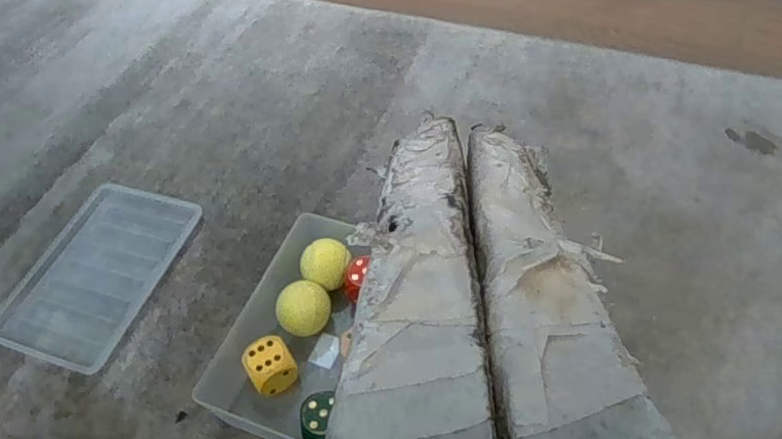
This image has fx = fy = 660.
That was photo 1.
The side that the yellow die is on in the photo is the left.
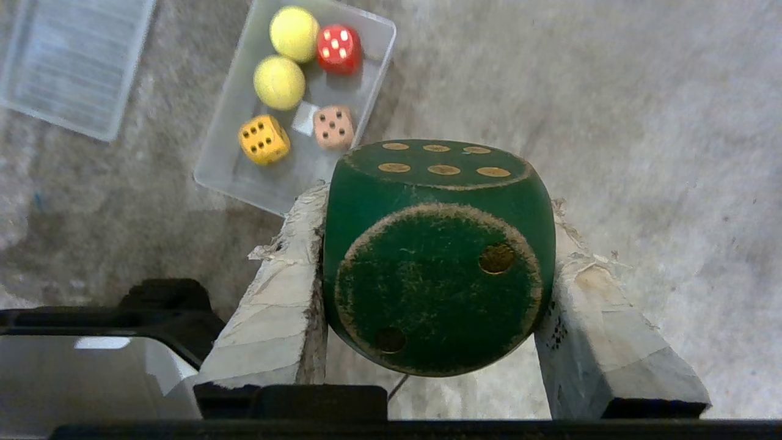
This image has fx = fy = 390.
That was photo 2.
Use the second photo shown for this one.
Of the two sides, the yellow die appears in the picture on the left.
